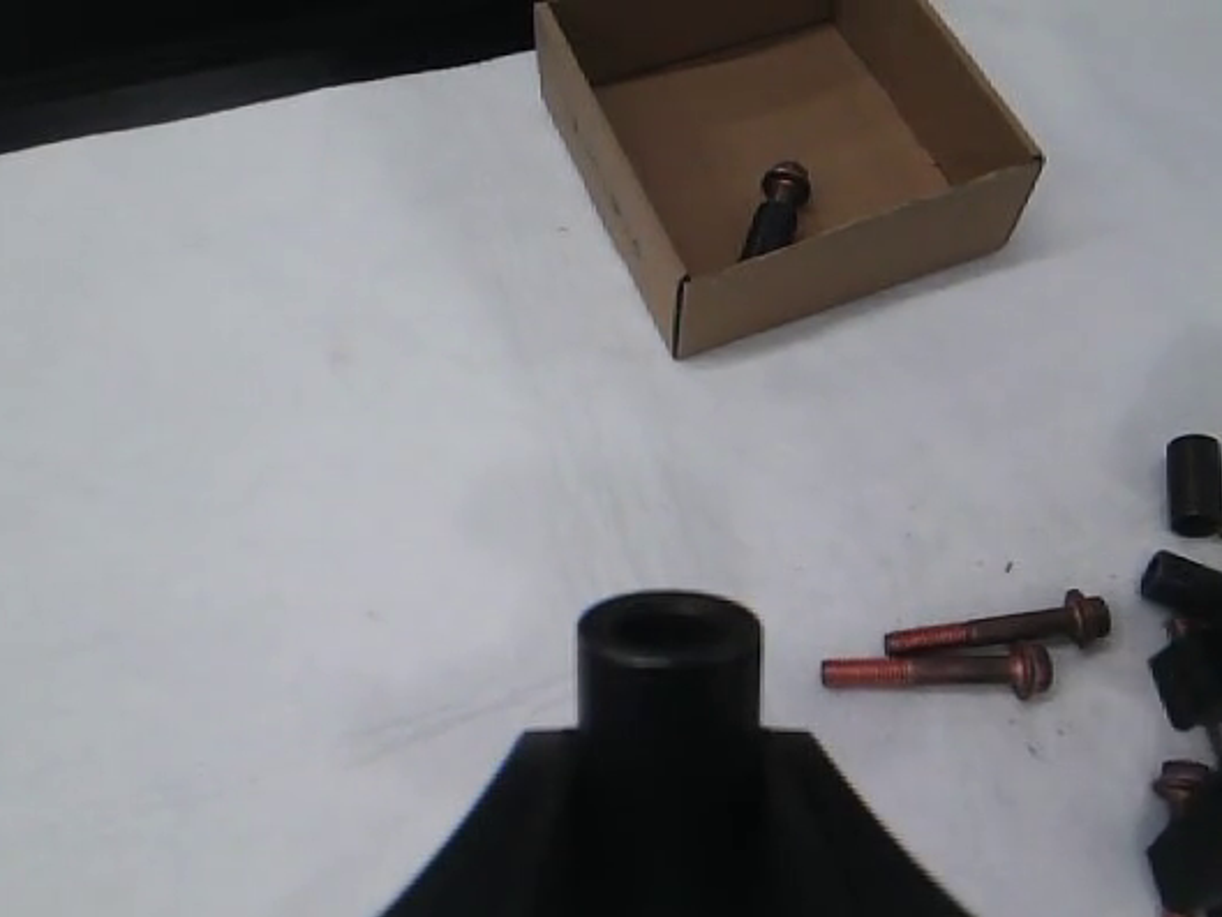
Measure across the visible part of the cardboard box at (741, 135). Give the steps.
True span ≈ 15.4 cm
Opposite edges: (587, 188), (969, 58)
Apparent span = √((969 - 587)² + (188 - 58)²) = 404 px
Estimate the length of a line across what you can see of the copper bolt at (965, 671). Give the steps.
True span ≈ 7.3 cm
Opposite edges: (821, 671), (1052, 671)
Apparent span = 1052 - 821 = 231 px
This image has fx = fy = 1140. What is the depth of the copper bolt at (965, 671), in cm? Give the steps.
Distance = focal length · true span / apparent span = 1140 · 7.3 / 231 = 36.0 cm
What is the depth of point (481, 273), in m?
0.444
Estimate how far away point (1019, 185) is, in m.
0.420
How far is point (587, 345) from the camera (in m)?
0.430
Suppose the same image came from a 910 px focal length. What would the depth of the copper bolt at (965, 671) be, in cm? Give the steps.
Distance = focal length · true span / apparent span = 910 · 7.3 / 231 = 28.8 cm
